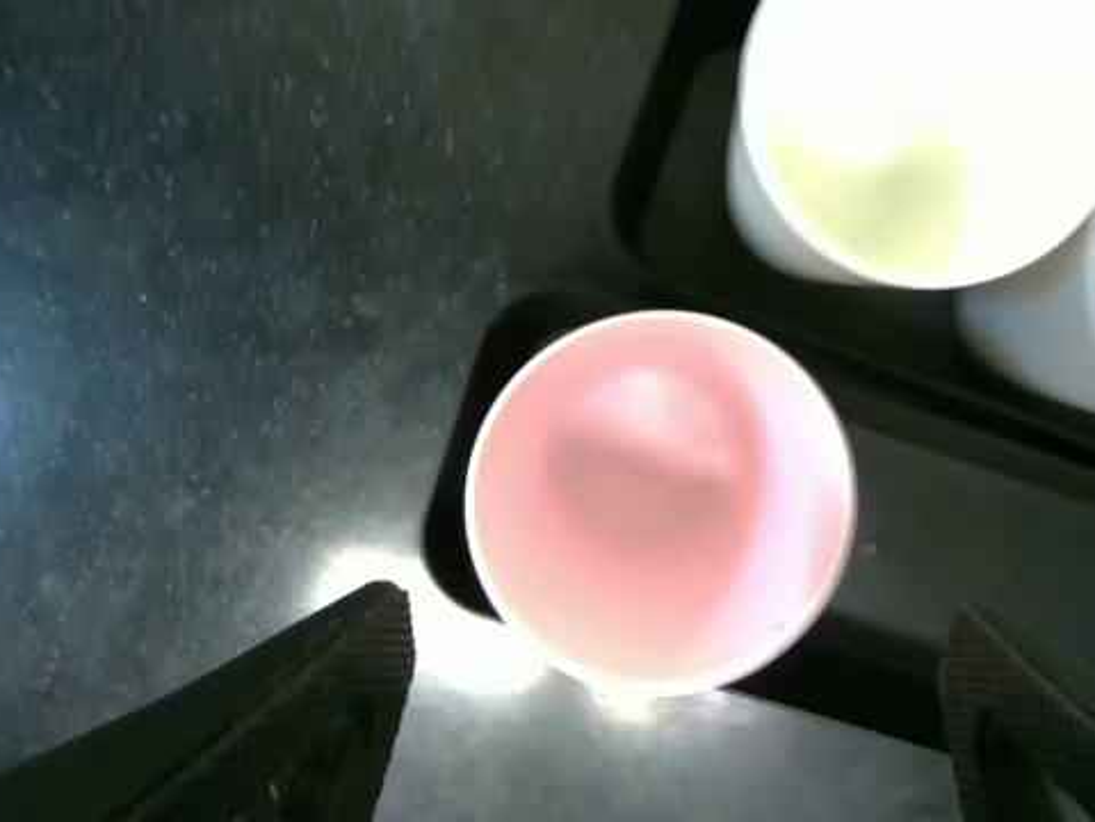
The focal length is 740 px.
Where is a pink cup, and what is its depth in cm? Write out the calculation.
Position in the image: (660, 492)
Endpoints: (466, 503), (854, 503)
Size in pixels = 854 - 466 = 388 px
Physical size ≈ 7.4 cm
Distance from the camera = focal length × physical size / size in pixels = 740 × 7.4 / 388 = 14.1 cm
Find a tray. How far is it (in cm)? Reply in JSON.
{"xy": [1009, 528], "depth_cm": 23.8}
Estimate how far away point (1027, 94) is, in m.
0.147
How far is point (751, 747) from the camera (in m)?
0.239
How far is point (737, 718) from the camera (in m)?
0.238
